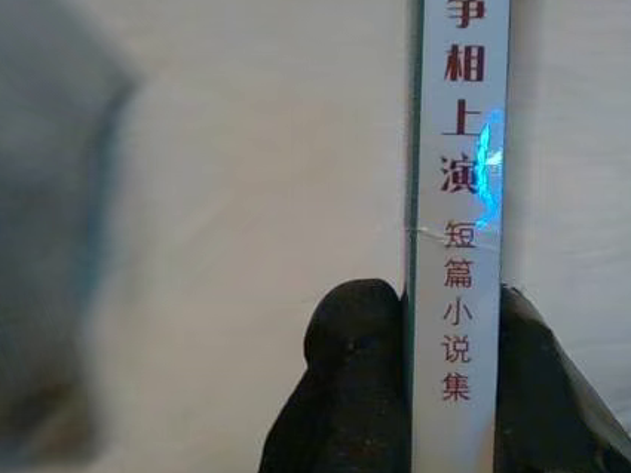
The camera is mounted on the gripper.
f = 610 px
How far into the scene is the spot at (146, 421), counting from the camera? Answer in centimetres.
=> 33.9 centimetres
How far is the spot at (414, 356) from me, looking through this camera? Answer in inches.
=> 2.6 inches
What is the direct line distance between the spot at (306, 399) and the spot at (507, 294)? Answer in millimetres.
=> 32 millimetres
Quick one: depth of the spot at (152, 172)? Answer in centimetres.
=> 49.6 centimetres
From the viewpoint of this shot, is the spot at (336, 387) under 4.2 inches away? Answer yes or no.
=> Yes
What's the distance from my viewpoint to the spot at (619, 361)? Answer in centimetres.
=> 34.7 centimetres
